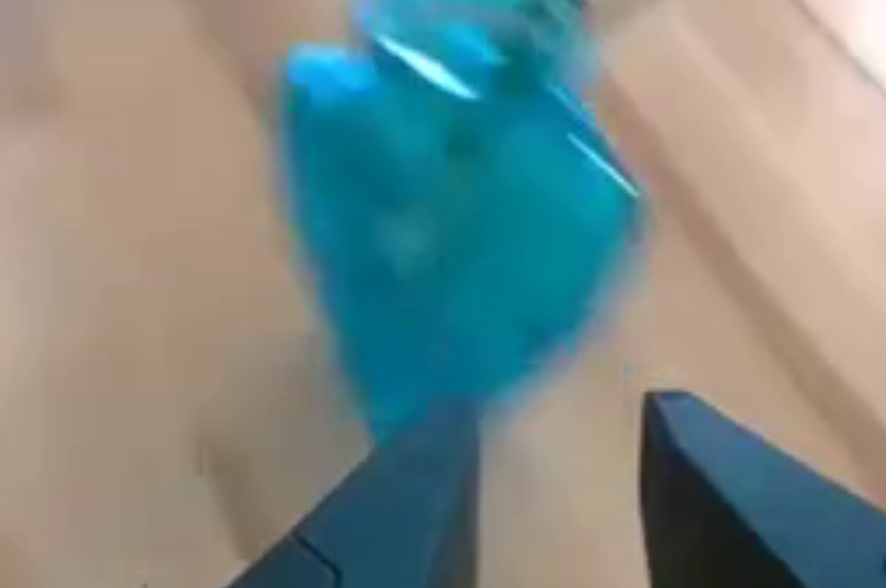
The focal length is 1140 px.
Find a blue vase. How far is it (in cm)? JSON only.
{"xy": [464, 194], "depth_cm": 23.9}
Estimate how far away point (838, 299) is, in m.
0.353
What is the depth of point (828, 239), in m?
0.367
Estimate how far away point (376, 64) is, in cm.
23.2
